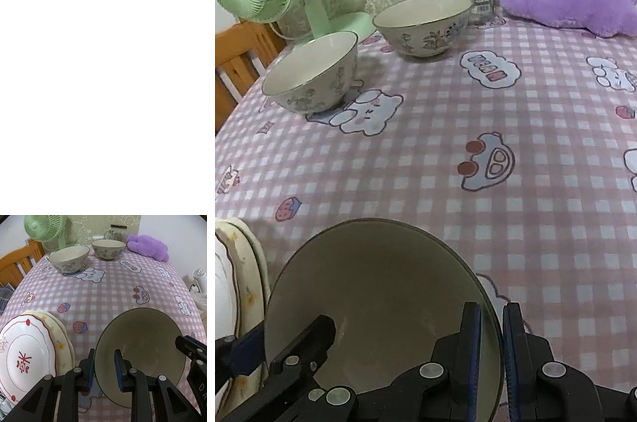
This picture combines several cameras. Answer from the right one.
<question>Relative to the camera, is pixel <319, 102> farther off than pixel <335, 269>? Answer yes or no.</question>
<answer>yes</answer>
<question>Camera-to-pixel <460, 108> range in centimetres?</question>
<answer>29.6 cm</answer>
<question>Would pixel <354, 224> be farther from the viewpoint than pixel <338, 180>? Answer yes or no.</question>
<answer>no</answer>
